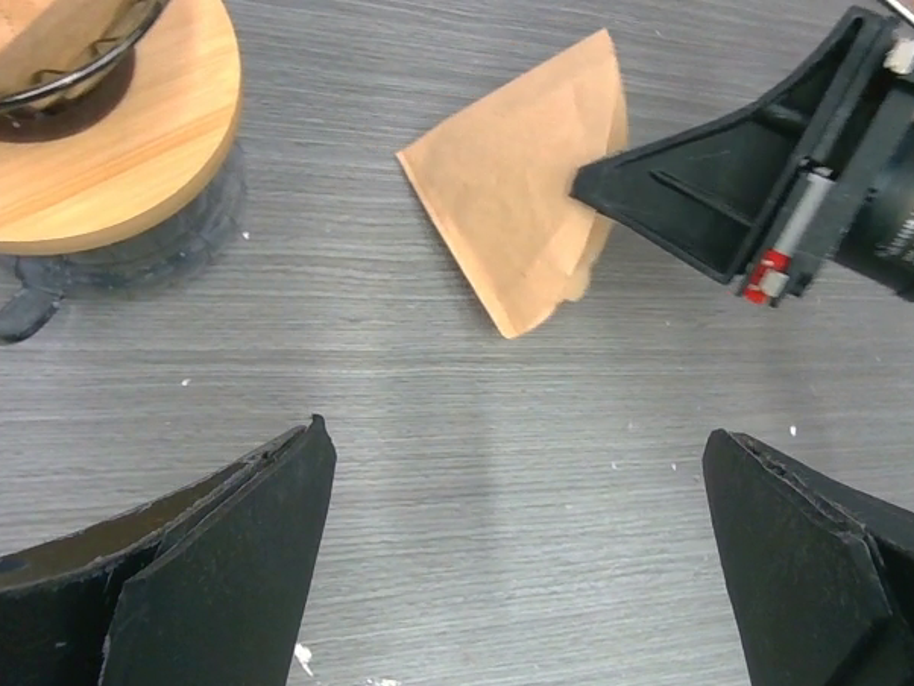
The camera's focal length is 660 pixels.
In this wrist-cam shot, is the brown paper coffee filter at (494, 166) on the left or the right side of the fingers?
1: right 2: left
2
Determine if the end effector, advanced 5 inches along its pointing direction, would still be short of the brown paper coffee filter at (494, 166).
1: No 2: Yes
2
